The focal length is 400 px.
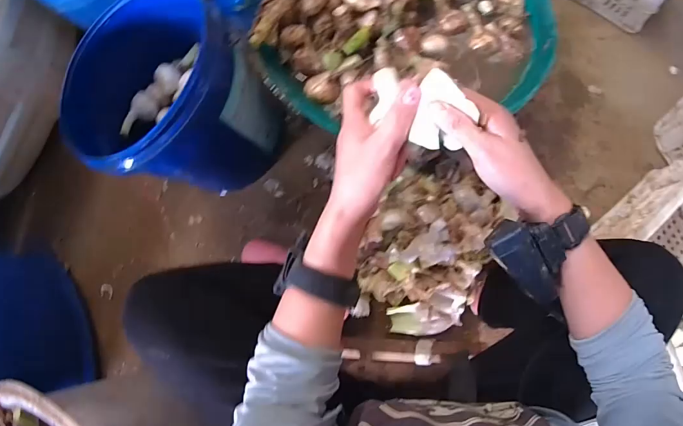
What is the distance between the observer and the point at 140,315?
41.0cm

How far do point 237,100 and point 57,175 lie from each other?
0.830 metres

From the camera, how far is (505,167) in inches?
10.99

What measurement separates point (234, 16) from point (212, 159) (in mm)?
384

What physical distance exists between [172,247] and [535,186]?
0.792 m

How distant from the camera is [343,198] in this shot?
0.320 meters

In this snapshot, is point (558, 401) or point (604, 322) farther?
point (558, 401)

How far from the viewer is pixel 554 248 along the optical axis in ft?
0.874

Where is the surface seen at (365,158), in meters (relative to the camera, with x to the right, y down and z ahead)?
(0.019, -0.044, 0.316)

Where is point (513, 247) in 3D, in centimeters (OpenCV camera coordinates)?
(12.4, 2.4, 26.8)

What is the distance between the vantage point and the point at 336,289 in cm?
33.0

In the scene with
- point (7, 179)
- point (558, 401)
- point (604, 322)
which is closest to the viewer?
point (604, 322)

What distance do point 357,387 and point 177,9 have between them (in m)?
0.826

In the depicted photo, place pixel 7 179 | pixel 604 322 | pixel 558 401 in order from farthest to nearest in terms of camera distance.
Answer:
pixel 7 179, pixel 558 401, pixel 604 322

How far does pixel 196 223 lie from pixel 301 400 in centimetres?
63.4

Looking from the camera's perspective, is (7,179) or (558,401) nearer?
(558,401)

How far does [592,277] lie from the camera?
269mm

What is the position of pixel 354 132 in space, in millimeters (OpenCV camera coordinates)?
(11, -68, 327)

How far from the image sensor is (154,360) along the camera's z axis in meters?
0.386

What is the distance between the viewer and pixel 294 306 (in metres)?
0.324

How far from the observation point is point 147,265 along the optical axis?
86.5 centimetres

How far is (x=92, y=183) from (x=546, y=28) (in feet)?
3.736
